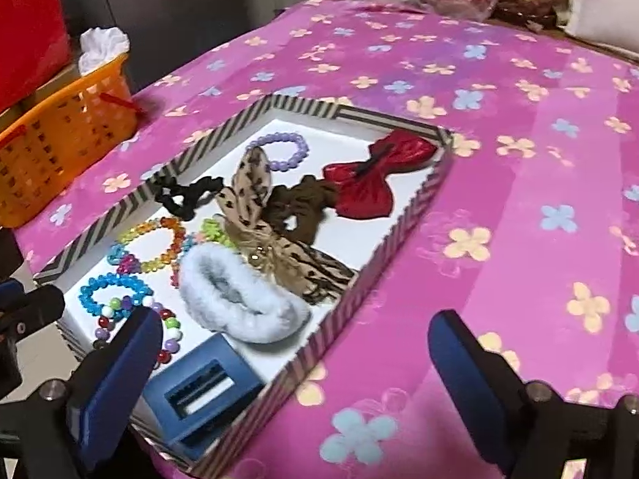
For a person standing where the camera is and facing the same way, which hand, left or right, is nearer to the fluffy white scrunchie at x=222, y=290? Answer: left
Suppose the blue clip at x=209, y=364 moved straight down the image without any sideways drift. Would it end up in the left half of the frame? Answer: yes
